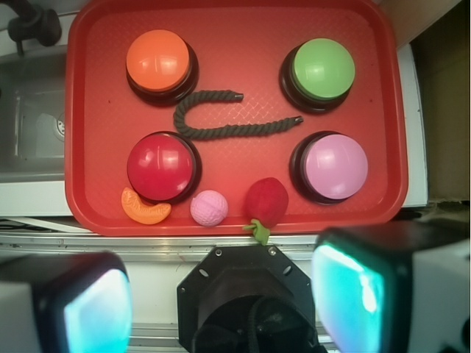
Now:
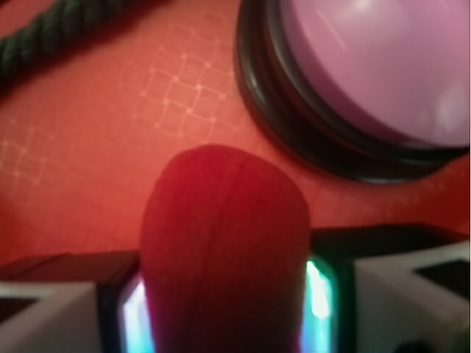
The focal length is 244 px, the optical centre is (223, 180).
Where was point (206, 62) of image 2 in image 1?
[284, 154]
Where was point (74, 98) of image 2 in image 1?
[246, 149]
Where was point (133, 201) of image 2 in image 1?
[251, 182]
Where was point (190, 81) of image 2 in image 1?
[278, 158]
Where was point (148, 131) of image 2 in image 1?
[262, 166]
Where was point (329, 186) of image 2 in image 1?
[302, 198]
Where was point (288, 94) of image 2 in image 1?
[300, 174]
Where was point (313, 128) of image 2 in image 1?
[302, 183]
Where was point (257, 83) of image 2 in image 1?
[294, 167]
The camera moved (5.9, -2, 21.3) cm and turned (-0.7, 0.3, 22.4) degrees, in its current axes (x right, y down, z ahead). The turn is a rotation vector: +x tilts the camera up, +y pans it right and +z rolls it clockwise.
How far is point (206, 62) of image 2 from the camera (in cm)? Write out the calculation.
In image 1: (284, 154)
Lens distortion: small
Corrected for the turn = (284, 154) rotated by (0.7, -0.3, -22.4) degrees = (268, 130)
Disparity in y = 130 - 62 = 68 px
Pixels from centre = 130 - 180 = -50 px
Depth = (focal length * move down - pixels from centre * move ahead) / disparity = (244 * (-2) - (-50) * 21.3) / 68 = (-488 - (-1065)) / 68 = 577 / 68 = 8.5 cm
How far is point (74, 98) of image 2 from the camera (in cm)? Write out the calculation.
In image 1: (246, 149)
Lens distortion: too large to triangulate
Estimated depth ~ 7.9 cm
